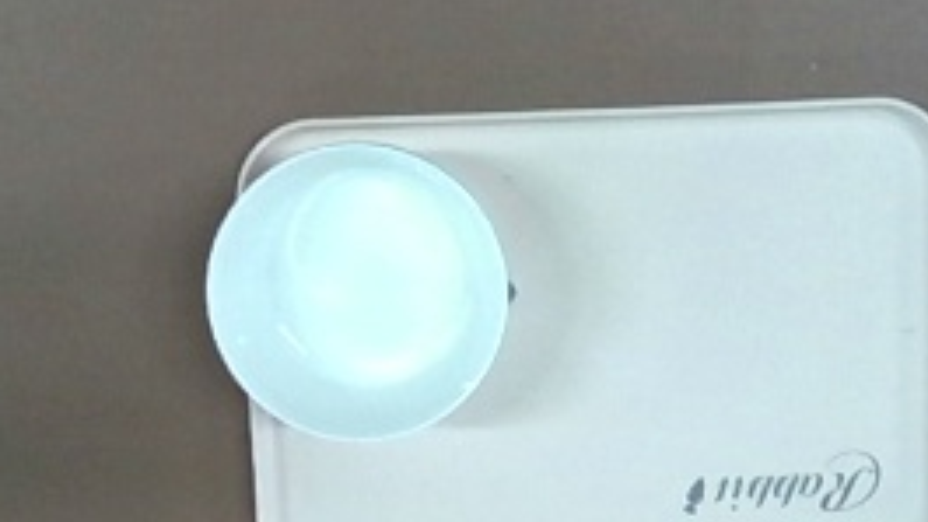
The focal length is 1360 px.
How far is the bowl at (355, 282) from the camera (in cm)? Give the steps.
True size ≈ 12.0 cm
Edge pixels: (208, 292), (509, 292)
Size in the image = 509 − 208 = 301 px
Distance from the camera = focal length × true size ÷ size in the image = 1360 × 12.0 ÷ 301 = 54.2 cm
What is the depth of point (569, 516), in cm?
60.2
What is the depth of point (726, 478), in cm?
59.9
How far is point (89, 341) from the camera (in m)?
0.598
